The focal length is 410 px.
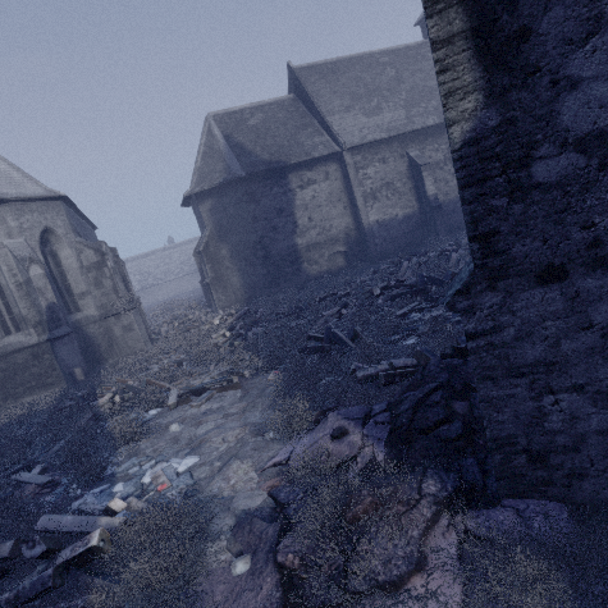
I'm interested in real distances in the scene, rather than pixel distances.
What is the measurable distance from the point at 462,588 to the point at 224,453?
4.42 metres

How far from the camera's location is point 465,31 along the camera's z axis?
8.95ft

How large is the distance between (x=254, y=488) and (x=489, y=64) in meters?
5.20

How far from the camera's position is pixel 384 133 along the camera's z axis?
2452cm

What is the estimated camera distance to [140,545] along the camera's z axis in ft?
14.1

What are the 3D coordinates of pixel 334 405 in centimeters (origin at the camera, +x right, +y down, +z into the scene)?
(47, 160, 650)

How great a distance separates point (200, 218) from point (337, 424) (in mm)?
21640

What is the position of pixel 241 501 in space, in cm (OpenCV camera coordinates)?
(-82, 253, 519)

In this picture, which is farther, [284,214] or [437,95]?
[437,95]

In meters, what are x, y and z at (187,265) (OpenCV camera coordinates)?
(-21.04, -6.91, 72.50)

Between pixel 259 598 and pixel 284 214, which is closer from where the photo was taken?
pixel 259 598

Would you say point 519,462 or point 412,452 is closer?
point 519,462

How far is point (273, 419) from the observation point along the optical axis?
7339 millimetres

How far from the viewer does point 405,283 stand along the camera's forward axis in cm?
1321

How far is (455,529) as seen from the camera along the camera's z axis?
3271 millimetres

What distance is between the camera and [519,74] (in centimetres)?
271

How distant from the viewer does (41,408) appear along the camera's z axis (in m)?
12.9

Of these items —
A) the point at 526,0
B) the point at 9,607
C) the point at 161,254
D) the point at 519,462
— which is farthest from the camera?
the point at 161,254

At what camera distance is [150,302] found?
6930 cm

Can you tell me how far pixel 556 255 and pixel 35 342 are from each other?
56.1ft

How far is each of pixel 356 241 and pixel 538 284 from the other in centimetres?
2273

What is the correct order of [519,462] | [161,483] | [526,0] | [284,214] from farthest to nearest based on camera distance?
[284,214] → [161,483] → [519,462] → [526,0]

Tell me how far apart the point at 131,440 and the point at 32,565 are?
384 cm
